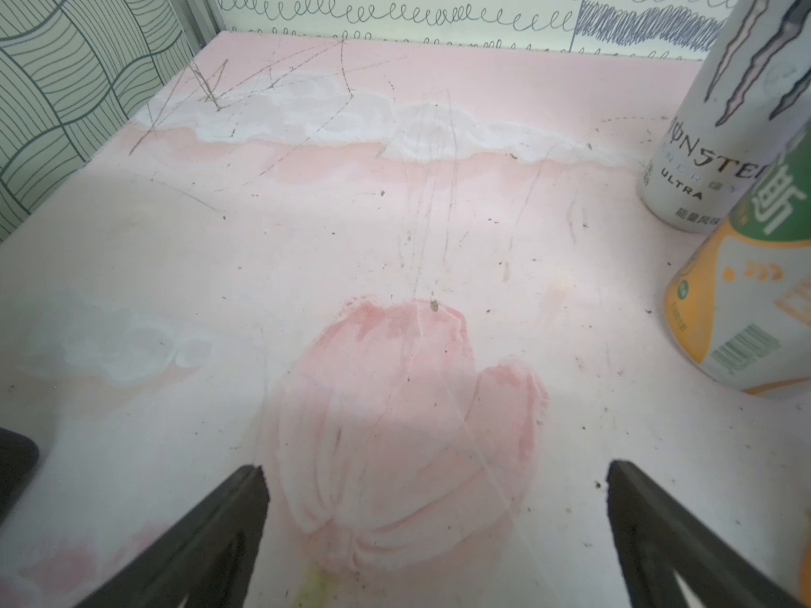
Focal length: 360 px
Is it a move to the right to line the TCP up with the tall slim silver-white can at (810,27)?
Yes.
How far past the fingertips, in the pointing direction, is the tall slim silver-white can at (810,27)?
About 9.3 cm.
